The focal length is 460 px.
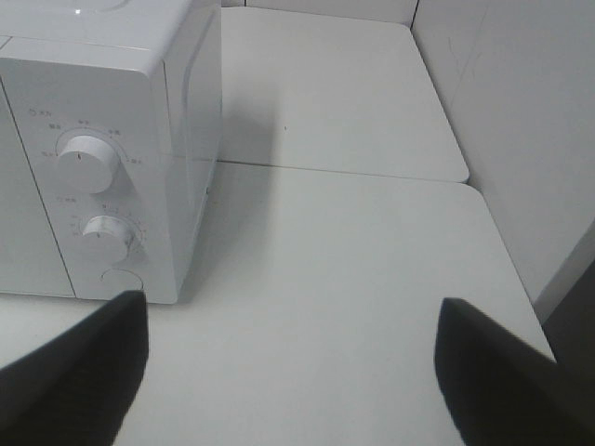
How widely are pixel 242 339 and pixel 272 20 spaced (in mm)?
748

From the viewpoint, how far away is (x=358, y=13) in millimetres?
1042

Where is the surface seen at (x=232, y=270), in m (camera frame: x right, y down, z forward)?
(-0.068, 0.067, 0.485)

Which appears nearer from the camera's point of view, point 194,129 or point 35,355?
point 35,355

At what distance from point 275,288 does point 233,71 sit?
0.465 meters

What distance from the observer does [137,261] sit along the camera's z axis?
39.2cm

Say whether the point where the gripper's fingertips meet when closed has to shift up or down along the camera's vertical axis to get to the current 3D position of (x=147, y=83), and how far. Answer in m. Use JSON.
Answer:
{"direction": "up", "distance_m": 0.107}

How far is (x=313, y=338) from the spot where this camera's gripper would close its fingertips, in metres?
0.328

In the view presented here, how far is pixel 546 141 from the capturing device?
0.496 m

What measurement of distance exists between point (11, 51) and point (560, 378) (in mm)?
321

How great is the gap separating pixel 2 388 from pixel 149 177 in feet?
0.893

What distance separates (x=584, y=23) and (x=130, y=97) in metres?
0.426

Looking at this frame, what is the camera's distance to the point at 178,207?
0.395 metres

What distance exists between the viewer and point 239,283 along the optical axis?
47.4cm

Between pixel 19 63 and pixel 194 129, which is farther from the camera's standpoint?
pixel 194 129

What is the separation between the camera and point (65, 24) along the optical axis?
0.318 metres

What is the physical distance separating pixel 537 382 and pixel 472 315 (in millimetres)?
27

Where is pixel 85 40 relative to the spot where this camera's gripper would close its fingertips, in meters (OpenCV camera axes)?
(-0.137, -0.139, 0.183)

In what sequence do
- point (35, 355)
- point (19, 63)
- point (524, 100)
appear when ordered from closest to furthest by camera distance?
point (35, 355)
point (19, 63)
point (524, 100)

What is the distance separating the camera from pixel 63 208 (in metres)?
0.354

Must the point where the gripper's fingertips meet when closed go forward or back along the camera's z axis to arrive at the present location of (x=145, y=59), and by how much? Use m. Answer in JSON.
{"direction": "forward", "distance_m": 0.173}

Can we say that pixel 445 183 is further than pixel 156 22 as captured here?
Yes

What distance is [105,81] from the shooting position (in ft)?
0.941

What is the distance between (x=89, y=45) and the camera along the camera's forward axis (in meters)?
0.299

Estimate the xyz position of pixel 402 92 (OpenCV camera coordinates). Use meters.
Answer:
(0.180, -0.198, 0.808)

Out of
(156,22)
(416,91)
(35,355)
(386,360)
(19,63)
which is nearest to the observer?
(35,355)

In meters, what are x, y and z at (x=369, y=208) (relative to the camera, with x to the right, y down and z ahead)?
(0.089, 0.003, 0.578)
